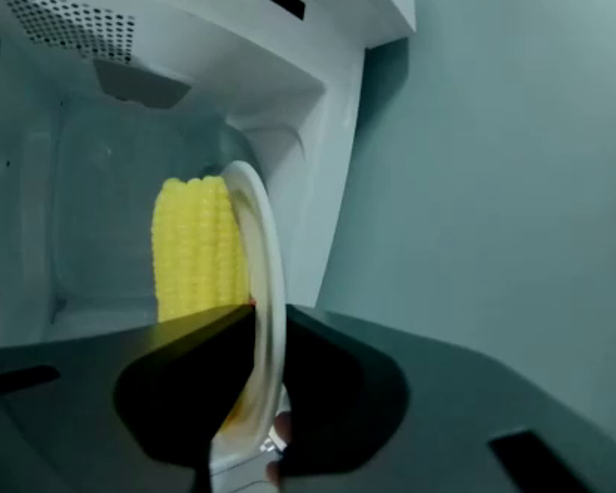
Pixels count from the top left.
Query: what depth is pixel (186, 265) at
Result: 0.100 m
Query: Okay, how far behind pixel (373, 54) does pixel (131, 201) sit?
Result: 0.108 m
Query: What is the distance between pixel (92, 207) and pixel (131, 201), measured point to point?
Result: 0.054 m
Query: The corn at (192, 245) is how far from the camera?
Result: 0.099 m
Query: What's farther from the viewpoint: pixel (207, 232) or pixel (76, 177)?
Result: Pixel (76, 177)
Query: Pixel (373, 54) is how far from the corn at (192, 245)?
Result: 0.161 m
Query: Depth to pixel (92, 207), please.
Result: 0.199 m
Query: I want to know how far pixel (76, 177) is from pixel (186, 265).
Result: 0.252 m
